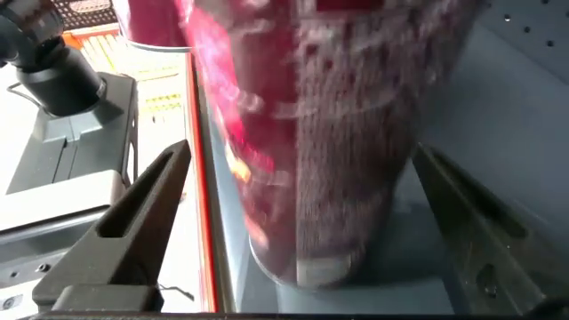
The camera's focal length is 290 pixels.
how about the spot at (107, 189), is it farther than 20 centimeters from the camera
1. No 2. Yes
2
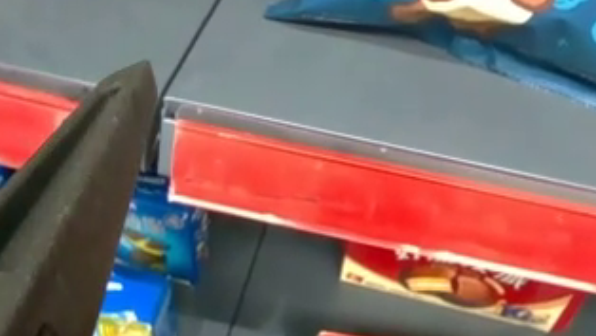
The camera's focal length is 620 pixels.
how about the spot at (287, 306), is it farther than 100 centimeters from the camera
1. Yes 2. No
2
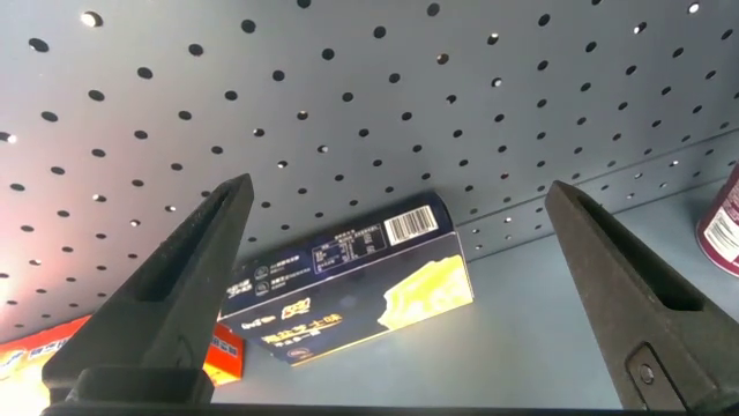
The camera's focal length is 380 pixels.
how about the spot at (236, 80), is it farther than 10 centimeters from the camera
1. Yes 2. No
1
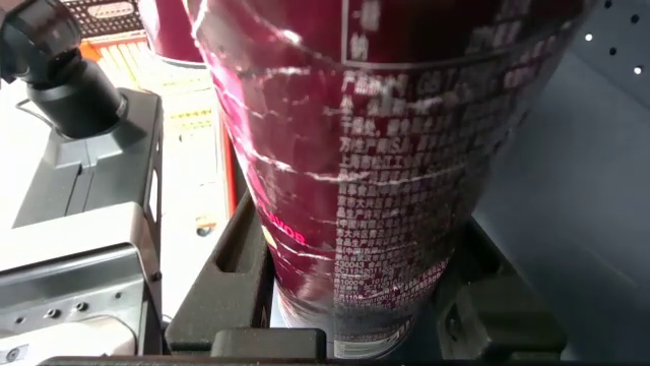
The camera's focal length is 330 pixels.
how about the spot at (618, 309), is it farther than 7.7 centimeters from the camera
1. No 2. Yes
2
